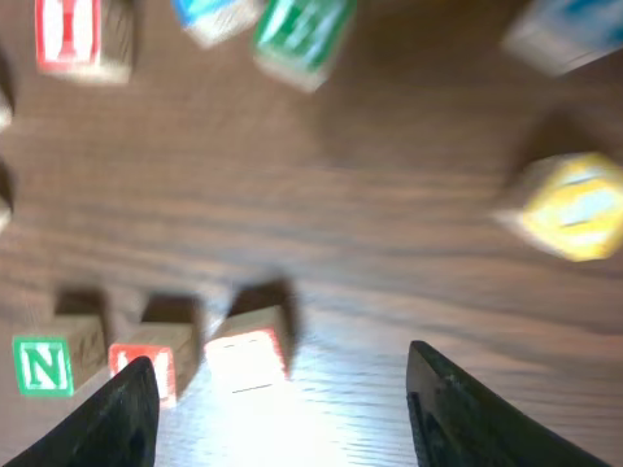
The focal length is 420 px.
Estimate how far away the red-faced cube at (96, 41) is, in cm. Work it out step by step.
Real size ≈ 4.0 cm
Edge pixels: (36, 41), (131, 41)
Size in the image = 131 - 36 = 95 px
Depth = focal length * real size / size in the image = 420 * 4.0 / 95 = 17.7 cm
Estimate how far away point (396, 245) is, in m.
0.198
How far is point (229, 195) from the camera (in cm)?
20.7
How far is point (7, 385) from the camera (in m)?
0.242
